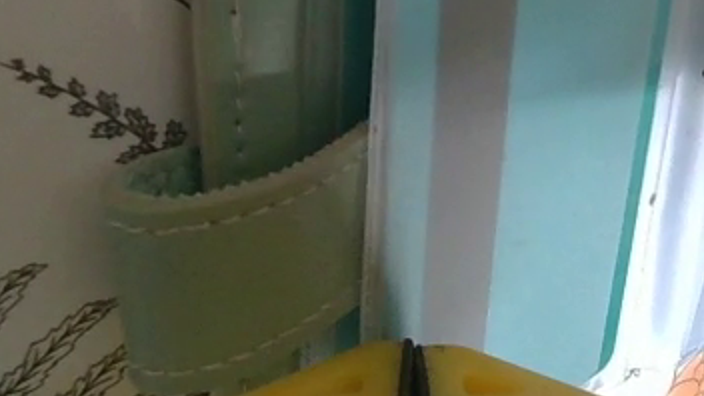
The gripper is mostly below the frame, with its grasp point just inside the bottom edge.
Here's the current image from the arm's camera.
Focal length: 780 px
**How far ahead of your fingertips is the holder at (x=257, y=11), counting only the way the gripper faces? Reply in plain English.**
I'd say 0.3 inches.

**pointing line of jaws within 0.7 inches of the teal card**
No.

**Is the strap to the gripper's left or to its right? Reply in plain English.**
Left.

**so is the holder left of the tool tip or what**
Yes.

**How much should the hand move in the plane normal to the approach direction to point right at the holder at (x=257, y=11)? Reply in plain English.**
You'd move 0.7 inches left and 1.7 inches up.

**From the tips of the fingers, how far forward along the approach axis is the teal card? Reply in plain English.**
0.9 inches.

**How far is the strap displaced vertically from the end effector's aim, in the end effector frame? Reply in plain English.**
A correction of 0.8 inches up.

